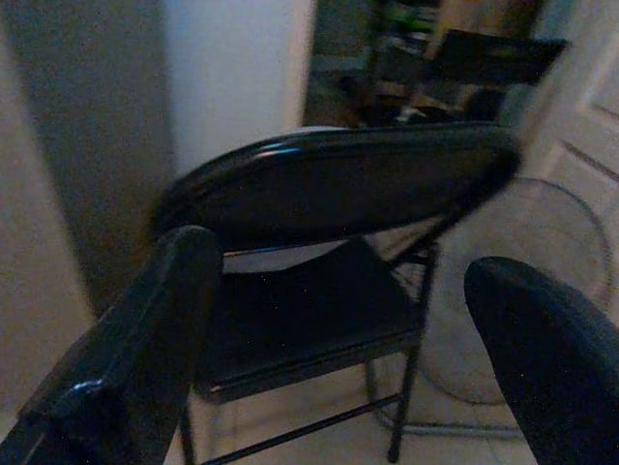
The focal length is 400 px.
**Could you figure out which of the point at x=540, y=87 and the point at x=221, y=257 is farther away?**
the point at x=540, y=87

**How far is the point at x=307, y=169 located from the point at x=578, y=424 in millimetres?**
243 mm

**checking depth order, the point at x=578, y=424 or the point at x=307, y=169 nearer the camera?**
the point at x=578, y=424

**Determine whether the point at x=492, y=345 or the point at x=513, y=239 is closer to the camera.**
the point at x=492, y=345

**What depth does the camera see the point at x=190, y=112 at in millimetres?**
916 mm

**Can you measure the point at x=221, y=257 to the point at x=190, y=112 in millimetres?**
897 mm

